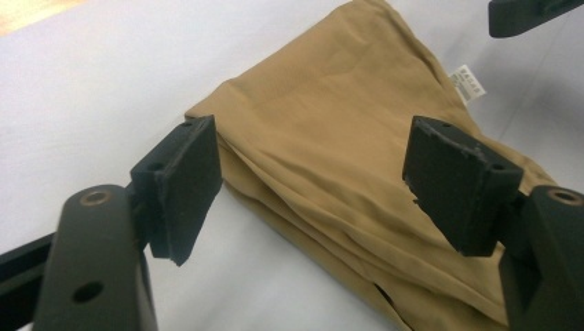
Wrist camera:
Prompt: As seen in the photo, which lies farther from the camera: the white label at (467, 83) or pixel (48, 164)?
Response: white label at (467, 83)

Prompt: What's the 3D distance the white label at (467, 83) to pixel (43, 80)? I need it in cm. Just the number.
Response: 28.5

Prompt: So how far away from us is pixel (336, 226) in this picture? I need it in cm. Just the number.
Response: 15.9

Prompt: How much farther from the camera is pixel (43, 80) than pixel (291, 308)? I need it in cm. Just the number.
Response: 4.0

Prompt: Estimate depth: pixel (244, 287). I need it in cm. Just the number.
Response: 15.0

